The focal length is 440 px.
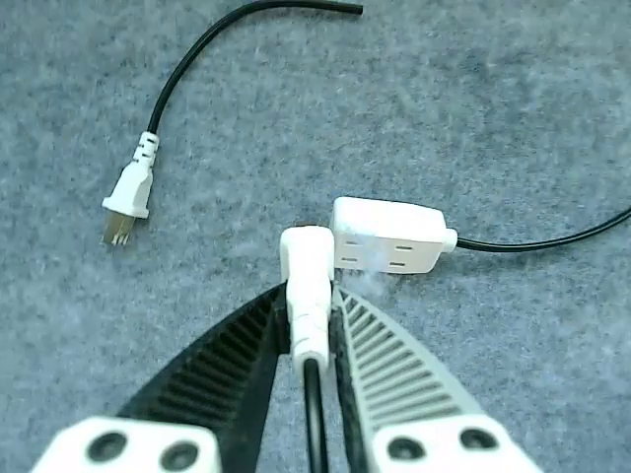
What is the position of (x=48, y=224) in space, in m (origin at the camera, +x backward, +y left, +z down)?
(-0.211, 0.126, -0.007)

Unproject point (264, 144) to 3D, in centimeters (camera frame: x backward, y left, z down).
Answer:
(-21.2, 2.4, -4.5)

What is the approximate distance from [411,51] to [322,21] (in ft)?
0.146

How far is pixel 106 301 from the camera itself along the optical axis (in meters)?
0.215

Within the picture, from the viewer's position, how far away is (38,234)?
0.212 metres

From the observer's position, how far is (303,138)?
21.3cm

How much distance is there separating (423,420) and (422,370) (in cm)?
1.5

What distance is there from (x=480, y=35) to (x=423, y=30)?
28mm

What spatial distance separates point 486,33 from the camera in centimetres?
21.3

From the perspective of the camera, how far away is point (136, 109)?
20.9 centimetres

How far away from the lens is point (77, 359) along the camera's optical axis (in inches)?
8.52

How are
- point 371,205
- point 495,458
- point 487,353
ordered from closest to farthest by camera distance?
point 495,458, point 371,205, point 487,353

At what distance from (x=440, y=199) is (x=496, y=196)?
2.8 centimetres

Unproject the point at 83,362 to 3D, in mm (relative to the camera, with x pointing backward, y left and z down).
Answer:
(-217, 112, 60)

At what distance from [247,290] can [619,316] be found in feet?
0.612

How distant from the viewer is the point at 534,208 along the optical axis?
0.219m

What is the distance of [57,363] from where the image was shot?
0.216m

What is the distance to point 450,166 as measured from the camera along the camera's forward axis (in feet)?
0.710

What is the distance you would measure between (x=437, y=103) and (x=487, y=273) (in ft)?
0.283

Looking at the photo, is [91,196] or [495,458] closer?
[495,458]

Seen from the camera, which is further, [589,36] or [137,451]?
[589,36]

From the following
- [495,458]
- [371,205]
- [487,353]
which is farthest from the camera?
[487,353]
